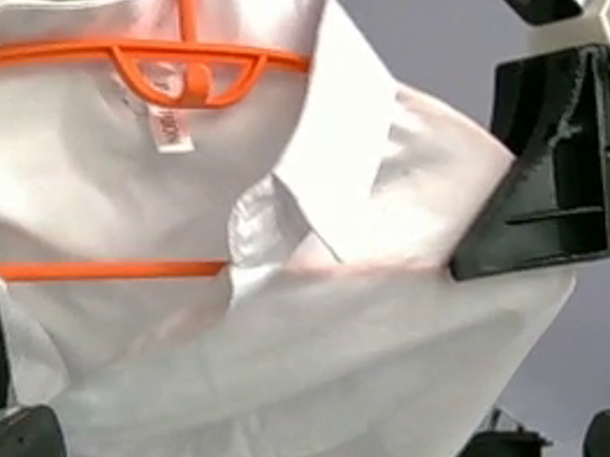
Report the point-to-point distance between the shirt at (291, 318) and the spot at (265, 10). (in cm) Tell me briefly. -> 13.0 centimeters
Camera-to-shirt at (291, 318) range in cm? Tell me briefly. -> Around 39.6 centimeters.
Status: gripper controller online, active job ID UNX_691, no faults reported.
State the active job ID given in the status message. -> The active job ID is UNX_691.
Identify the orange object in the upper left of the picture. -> It is a clothes hanger.
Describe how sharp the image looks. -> The image is somewhat soft and blurry, with little fine detail.
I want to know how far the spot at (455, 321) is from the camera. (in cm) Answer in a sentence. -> It's about 42.3 centimeters away.
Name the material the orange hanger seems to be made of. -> Plastic
